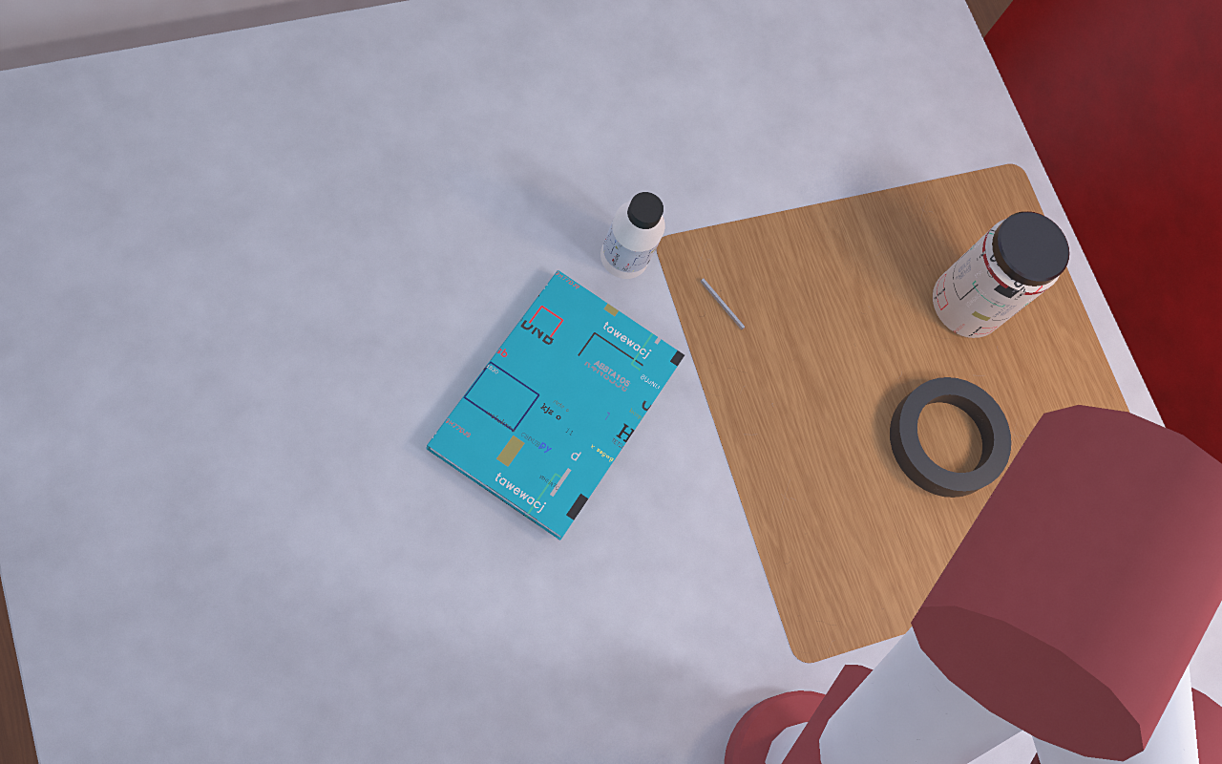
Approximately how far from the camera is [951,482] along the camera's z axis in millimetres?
1151

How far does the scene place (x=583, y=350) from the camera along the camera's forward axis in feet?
3.736

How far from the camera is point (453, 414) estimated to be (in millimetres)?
1097

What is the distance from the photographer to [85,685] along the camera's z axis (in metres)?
0.986

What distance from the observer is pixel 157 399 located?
1.069 metres

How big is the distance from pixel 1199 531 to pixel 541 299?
29.14 inches

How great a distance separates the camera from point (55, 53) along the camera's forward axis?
1.208 meters

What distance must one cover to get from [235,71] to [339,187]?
6.04 inches

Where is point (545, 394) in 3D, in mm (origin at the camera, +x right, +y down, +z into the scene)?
(-58, 11, 1118)

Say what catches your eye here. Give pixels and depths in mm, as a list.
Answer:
- book (556, 404): 1117 mm

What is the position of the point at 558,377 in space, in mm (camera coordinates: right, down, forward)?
(-47, -4, 1126)

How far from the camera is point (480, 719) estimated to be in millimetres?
1031

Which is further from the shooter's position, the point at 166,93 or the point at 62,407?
the point at 166,93

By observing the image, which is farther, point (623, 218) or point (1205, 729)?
point (623, 218)

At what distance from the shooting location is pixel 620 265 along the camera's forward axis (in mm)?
1162

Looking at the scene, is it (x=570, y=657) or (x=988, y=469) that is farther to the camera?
(x=988, y=469)

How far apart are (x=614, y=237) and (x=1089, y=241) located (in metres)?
0.849

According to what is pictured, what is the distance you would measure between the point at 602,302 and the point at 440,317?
0.149m
